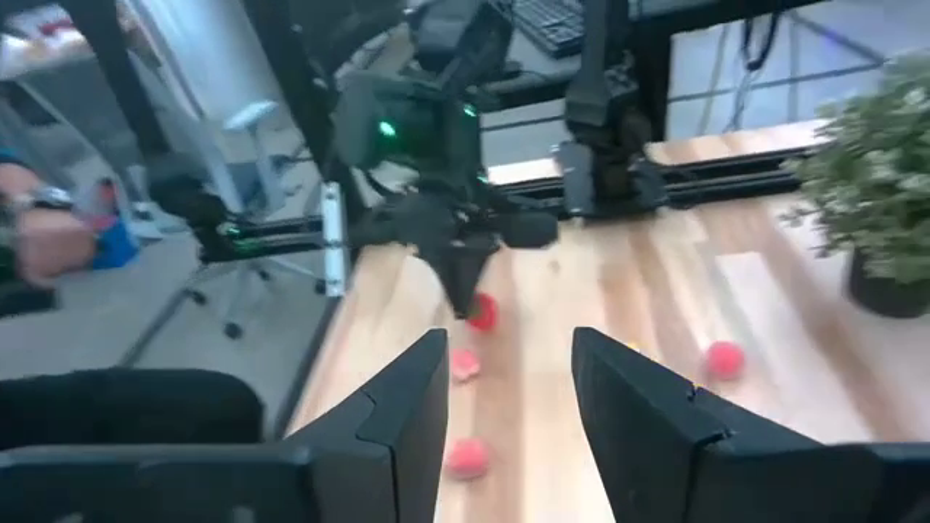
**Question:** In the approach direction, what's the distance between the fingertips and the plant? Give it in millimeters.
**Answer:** Roughly 252 mm

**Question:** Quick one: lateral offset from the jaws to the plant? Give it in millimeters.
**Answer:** 283 mm right

